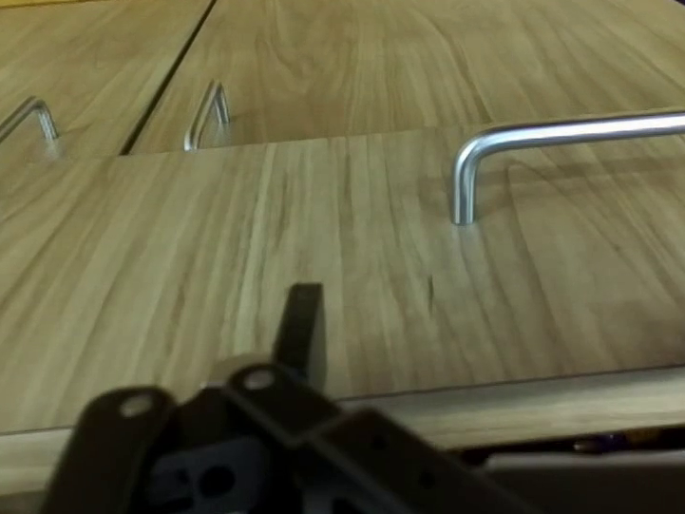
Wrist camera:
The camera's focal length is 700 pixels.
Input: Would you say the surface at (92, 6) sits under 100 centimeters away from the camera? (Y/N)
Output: Y.
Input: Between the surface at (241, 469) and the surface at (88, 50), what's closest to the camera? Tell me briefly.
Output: The surface at (241, 469) is closer to the camera.
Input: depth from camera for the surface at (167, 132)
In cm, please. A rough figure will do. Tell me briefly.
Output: Maybe 46 centimeters.
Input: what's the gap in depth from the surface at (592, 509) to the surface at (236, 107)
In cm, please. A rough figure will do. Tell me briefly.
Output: 41 centimeters more distance.
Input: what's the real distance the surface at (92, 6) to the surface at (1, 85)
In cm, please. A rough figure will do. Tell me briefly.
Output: I'd say 28 centimeters.
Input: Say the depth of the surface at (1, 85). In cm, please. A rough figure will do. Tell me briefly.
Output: Estimated at 55 centimeters.
